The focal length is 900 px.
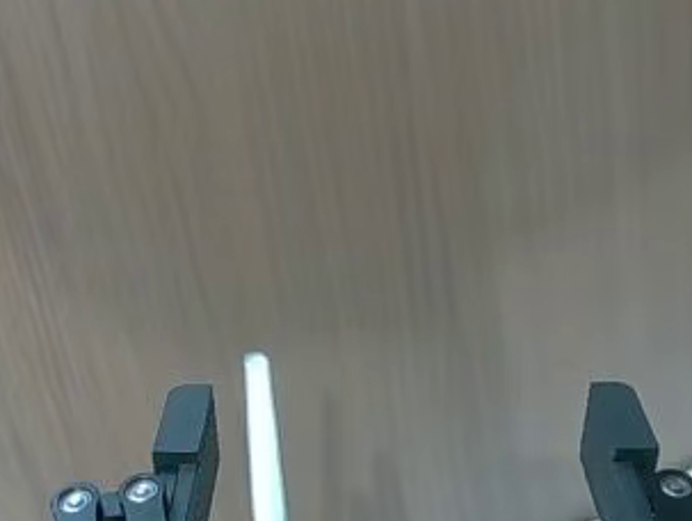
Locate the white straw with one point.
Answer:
[261, 476]

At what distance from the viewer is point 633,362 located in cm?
48.6

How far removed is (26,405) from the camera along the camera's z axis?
346mm

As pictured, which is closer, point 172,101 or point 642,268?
point 172,101

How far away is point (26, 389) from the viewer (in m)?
0.344

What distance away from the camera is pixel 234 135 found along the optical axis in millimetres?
355

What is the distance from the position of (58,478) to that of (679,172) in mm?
335

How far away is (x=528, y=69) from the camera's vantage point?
0.408 metres

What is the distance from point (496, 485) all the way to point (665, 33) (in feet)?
0.799

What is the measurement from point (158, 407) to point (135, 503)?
0.216 m

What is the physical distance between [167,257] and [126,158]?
0.139 ft

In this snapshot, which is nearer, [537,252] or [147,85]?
[147,85]

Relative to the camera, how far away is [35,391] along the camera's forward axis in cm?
34.6

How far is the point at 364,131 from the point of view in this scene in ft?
1.246

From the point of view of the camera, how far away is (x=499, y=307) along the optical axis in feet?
1.428

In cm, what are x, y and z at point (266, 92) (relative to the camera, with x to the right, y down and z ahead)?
(-3.2, -6.7, 35.6)

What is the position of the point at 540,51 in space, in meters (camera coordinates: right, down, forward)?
(0.090, -0.096, 0.409)

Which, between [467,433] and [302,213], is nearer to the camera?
[302,213]
